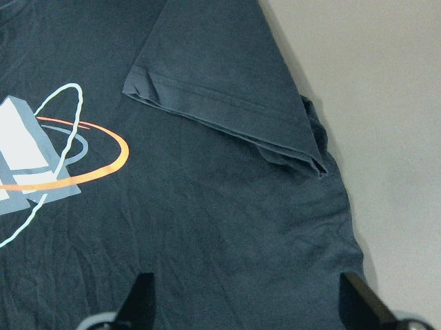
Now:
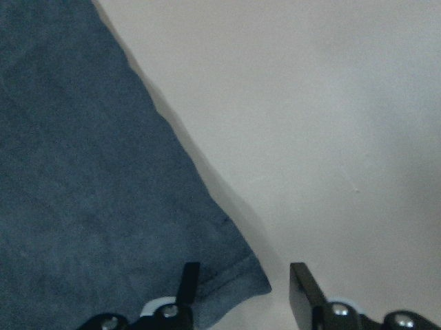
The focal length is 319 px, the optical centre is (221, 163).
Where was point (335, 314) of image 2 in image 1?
on the gripper
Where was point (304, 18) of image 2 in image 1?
out of view
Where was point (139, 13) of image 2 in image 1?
out of view
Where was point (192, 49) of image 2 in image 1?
out of view
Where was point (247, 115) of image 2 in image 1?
out of view
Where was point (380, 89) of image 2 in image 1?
out of view
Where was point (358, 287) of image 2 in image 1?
out of view
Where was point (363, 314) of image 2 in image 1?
on the gripper
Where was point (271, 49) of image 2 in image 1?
out of view
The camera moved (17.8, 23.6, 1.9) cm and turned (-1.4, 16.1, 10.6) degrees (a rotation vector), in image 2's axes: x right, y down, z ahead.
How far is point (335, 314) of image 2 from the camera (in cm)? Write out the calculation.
In image 1: it moves with the camera, so can't triangulate
Estimated depth ~ 10.5 cm
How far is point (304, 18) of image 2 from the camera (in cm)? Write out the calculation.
In image 1: out of view, so can't triangulate
Estimated depth ~ 19.0 cm
